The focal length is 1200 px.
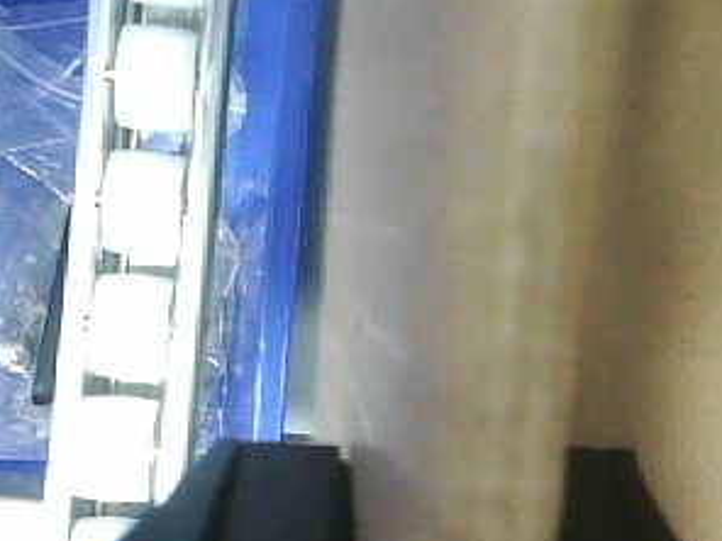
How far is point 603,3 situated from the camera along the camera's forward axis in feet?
0.237

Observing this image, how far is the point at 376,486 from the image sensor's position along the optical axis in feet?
0.315

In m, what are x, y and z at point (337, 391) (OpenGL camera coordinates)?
(-0.002, -0.012, -0.122)

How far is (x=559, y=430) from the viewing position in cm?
7.9

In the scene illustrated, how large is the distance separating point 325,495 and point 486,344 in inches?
1.45

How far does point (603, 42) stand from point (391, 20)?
0.107ft

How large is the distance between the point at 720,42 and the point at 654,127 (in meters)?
0.029

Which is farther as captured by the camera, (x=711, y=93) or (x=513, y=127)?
(x=711, y=93)

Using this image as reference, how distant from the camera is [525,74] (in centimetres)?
7.3

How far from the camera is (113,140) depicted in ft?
1.156

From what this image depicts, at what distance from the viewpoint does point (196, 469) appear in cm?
11.4

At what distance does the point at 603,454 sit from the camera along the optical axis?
0.381 ft

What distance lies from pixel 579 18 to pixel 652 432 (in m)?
0.273

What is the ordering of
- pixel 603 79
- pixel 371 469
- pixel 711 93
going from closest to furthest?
pixel 603 79 < pixel 371 469 < pixel 711 93

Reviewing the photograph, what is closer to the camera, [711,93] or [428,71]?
[428,71]

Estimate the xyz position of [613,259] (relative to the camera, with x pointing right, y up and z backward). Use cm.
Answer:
(6.9, 0.3, -32.8)

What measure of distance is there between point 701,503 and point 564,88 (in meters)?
0.282

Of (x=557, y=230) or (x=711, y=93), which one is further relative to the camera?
(x=711, y=93)

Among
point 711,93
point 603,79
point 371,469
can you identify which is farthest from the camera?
point 711,93

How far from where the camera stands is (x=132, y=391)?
354mm

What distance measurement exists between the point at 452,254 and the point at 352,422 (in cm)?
3.6

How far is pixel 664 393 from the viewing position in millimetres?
329

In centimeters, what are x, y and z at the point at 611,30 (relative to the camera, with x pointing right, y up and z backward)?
(1.5, 1.5, -7.3)
